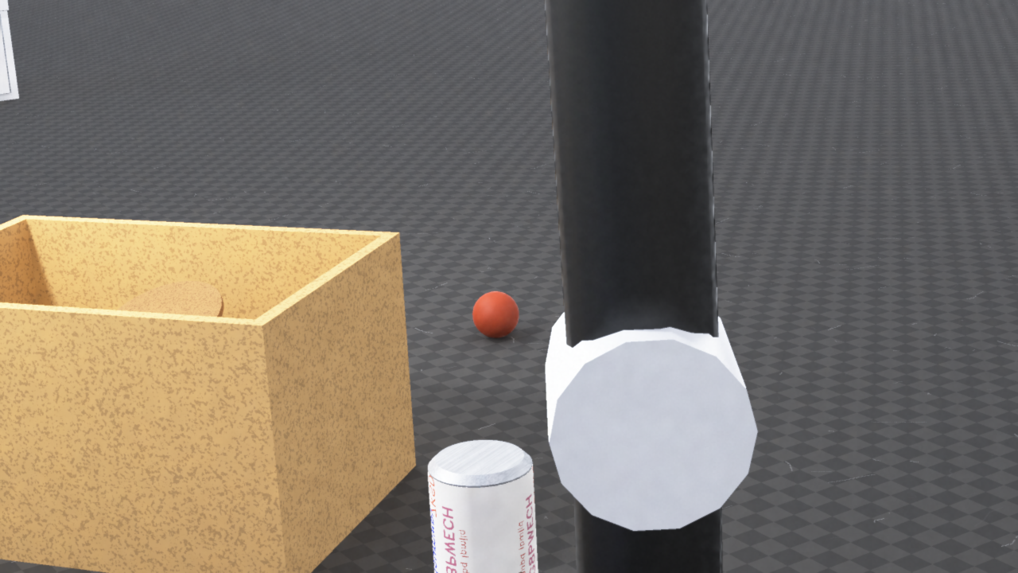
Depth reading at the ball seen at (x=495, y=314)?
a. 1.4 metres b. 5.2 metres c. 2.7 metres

a

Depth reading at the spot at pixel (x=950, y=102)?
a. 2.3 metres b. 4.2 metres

a

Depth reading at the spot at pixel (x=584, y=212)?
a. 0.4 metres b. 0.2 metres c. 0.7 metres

c

